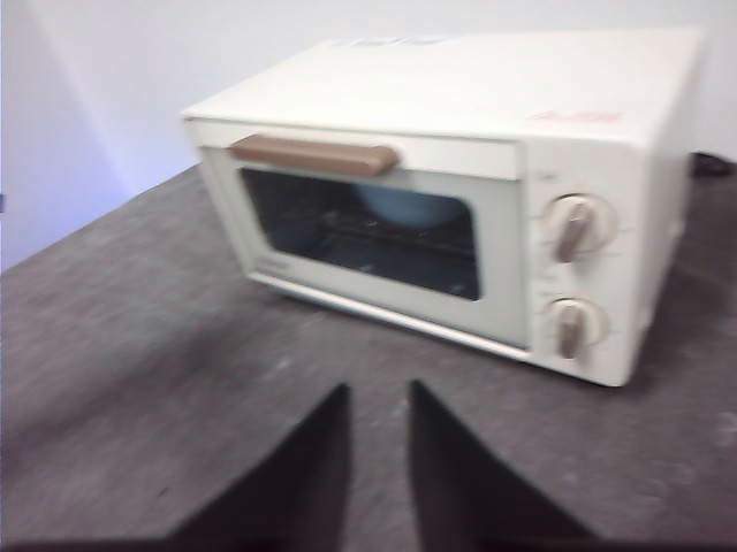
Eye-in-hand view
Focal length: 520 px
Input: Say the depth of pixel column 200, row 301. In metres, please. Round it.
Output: Around 0.57 metres.
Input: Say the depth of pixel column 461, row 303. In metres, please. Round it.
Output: Around 0.39 metres.
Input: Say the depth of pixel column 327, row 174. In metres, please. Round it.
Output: Around 0.37 metres.
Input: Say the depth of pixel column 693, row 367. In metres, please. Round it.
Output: Around 0.38 metres.
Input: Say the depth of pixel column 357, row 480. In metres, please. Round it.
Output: Around 0.36 metres.
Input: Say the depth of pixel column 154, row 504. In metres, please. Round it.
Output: Around 0.37 metres.
